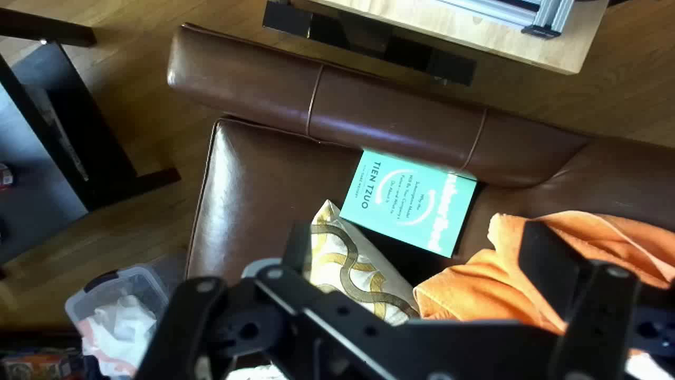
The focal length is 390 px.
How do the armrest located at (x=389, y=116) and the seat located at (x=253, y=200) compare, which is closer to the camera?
Comparing the armrest located at (x=389, y=116) and the seat located at (x=253, y=200), the smaller distance from the camera belongs to the armrest.

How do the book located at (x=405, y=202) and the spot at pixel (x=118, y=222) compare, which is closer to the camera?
Comparing the book located at (x=405, y=202) and the spot at pixel (x=118, y=222), the smaller distance from the camera belongs to the book located at (x=405, y=202).

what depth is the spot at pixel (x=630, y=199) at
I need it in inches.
Seen from the camera, the spot at pixel (x=630, y=199) lies at a depth of 20.6 in.

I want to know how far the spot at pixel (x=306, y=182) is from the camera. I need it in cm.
The range from the camera to the spot at pixel (x=306, y=182) is 81.8 cm.

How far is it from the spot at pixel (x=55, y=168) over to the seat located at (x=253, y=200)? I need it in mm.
The distance from the spot at pixel (x=55, y=168) to the seat located at (x=253, y=200) is 382 mm.

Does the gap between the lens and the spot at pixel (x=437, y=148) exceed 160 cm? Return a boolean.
False

